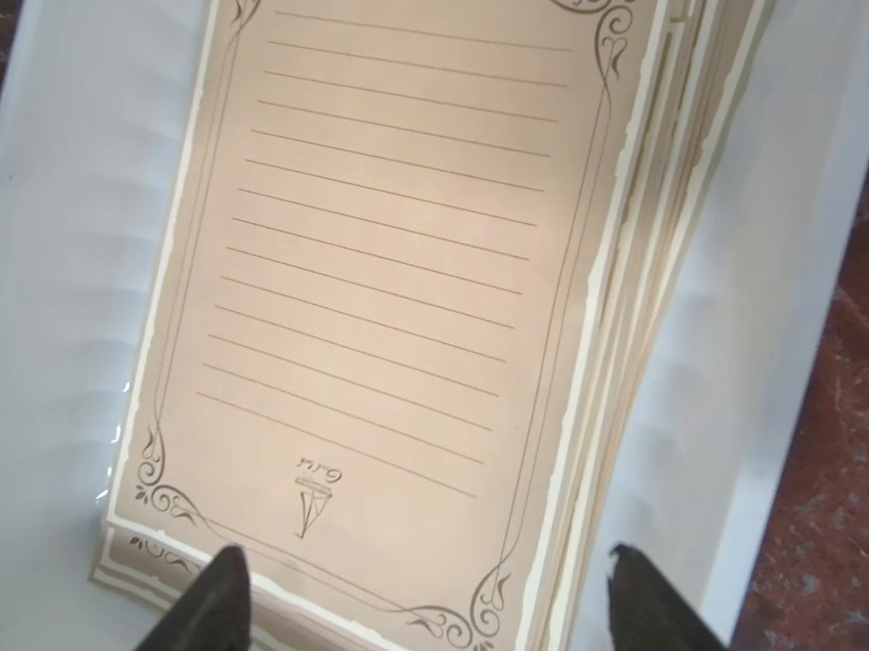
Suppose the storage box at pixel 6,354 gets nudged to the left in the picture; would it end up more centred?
no
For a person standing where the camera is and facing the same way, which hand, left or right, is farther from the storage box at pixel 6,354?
right
